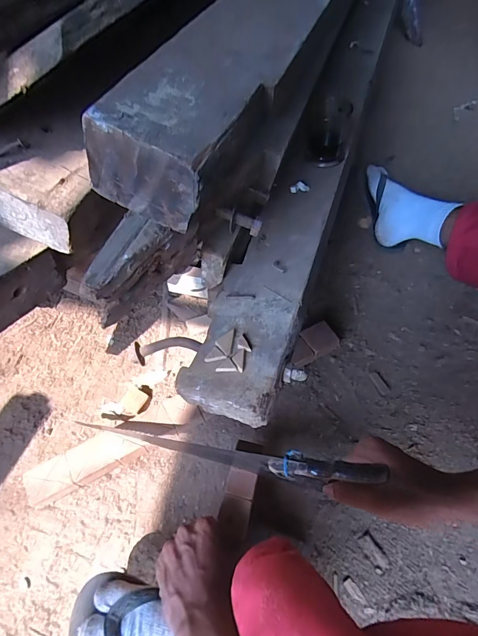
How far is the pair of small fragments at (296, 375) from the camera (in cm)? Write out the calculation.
Edge pixels: (282, 375), (307, 378)
Physical size ≈ 3.0 cm
Size in pixels = √((307 - 282)² + (378 - 375)²) = 25 px
Focal length ≈ 370 px
Distance = focal length × physical size / size in pixels = 370 × 3.0 / 25 = 44.4 cm
